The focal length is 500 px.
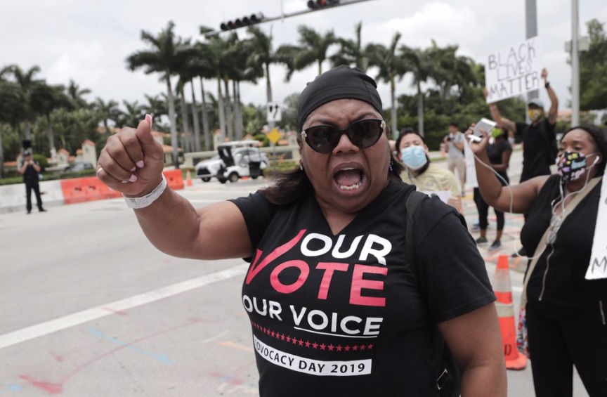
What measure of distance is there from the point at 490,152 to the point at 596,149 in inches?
182

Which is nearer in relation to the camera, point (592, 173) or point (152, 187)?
point (152, 187)

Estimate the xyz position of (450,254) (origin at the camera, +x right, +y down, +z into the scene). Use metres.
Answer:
(0.42, 0.16, 1.43)

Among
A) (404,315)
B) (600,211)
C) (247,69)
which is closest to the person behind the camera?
(404,315)

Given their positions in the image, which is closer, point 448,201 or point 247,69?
point 448,201

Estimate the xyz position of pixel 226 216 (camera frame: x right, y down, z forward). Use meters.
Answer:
(-0.28, 0.06, 1.80)

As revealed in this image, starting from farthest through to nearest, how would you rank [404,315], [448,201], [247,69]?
[247,69], [448,201], [404,315]

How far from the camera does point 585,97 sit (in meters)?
45.9

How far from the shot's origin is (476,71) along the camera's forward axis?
67188 millimetres

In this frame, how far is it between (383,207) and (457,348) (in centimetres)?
48

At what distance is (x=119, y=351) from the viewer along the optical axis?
4.18 meters

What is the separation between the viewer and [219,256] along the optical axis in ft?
6.02

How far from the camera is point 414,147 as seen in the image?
4.75 m

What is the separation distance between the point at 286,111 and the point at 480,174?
205 ft

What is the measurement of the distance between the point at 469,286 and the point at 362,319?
0.32 metres

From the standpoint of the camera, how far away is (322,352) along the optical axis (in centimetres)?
144

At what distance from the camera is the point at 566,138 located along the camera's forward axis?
9.75 ft

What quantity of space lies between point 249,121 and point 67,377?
6370 cm

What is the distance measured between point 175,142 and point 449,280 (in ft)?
133

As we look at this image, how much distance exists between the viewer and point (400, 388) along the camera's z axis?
4.68 feet

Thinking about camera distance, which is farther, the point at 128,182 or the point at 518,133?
the point at 518,133

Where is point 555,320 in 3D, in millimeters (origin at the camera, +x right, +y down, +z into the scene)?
(1297, 626, 2578)

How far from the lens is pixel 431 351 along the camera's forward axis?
1.49 m
